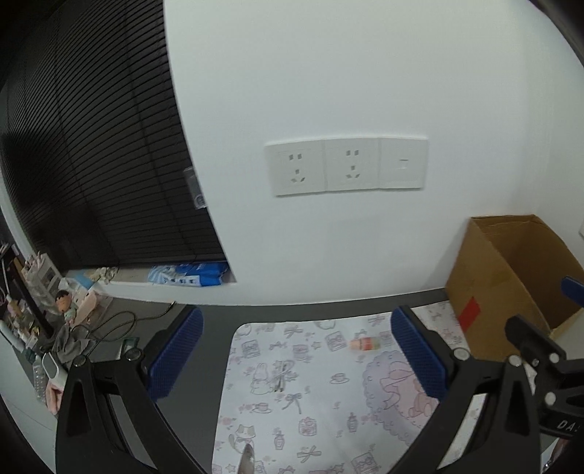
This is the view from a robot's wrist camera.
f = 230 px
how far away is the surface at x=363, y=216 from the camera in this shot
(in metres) The camera is 0.370 metres from the surface at x=363, y=216.
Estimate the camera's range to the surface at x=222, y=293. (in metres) Roughly 0.511 metres.
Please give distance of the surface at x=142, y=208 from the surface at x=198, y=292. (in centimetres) My estimate is 24.9 centimetres.
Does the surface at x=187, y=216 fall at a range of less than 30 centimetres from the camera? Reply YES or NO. NO
